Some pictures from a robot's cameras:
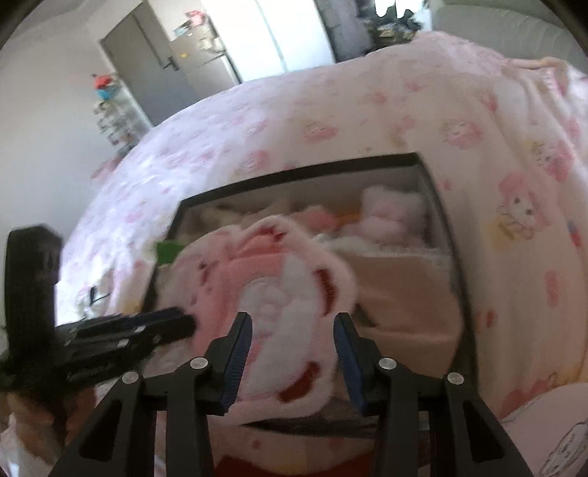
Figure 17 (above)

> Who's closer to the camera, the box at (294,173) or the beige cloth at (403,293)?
beige cloth
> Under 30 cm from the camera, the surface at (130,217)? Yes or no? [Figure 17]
no
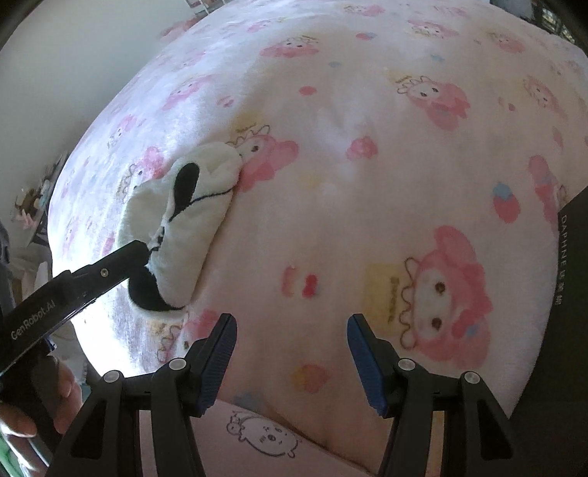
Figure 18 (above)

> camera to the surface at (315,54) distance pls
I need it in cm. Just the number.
24.3
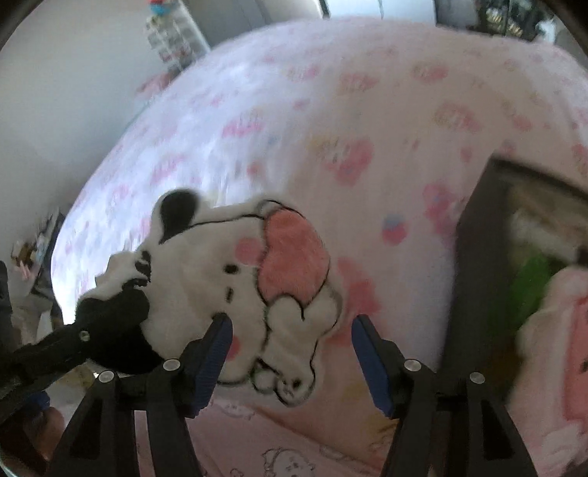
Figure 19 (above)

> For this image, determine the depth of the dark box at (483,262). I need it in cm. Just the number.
13.2
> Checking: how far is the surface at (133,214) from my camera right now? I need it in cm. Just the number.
38.1
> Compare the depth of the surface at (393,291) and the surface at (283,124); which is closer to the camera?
surface at (393,291)
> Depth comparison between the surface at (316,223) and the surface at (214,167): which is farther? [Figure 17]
surface at (214,167)
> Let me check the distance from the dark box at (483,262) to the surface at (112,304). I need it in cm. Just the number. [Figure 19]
22.8
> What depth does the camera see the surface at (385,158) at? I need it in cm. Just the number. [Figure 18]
16.4
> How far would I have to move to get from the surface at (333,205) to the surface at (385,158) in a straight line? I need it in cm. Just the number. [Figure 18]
5.7
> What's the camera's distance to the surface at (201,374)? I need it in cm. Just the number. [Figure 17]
6.6
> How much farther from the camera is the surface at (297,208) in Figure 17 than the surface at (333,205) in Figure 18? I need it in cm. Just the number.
11.1
